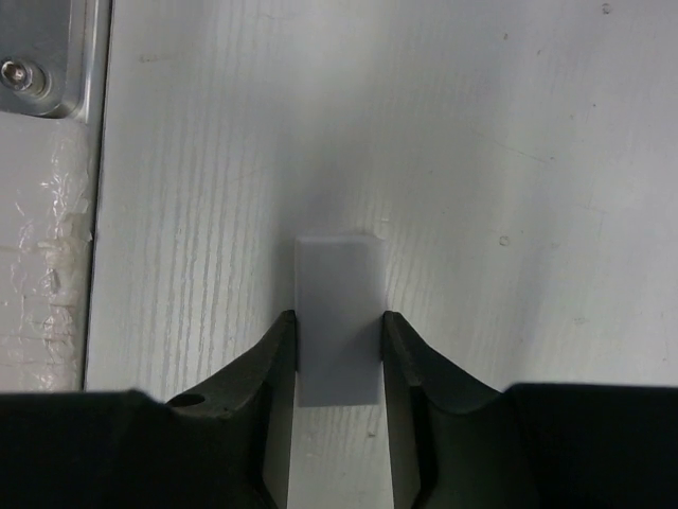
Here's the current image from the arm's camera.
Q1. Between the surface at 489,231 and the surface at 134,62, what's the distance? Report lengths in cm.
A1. roughly 12.7 centimetres

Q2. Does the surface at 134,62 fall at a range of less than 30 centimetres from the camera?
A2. yes

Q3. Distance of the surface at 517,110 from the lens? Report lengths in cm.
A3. Looks like 13.8 centimetres.

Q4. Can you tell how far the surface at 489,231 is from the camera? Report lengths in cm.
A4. Looks like 14.2 centimetres.

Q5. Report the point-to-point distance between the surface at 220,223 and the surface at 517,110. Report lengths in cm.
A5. Straight line: 10.5 centimetres.

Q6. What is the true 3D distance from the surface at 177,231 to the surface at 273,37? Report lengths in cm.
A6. Somewhere around 6.8 centimetres.

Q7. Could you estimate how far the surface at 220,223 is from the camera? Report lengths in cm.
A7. 13.5 centimetres or so.

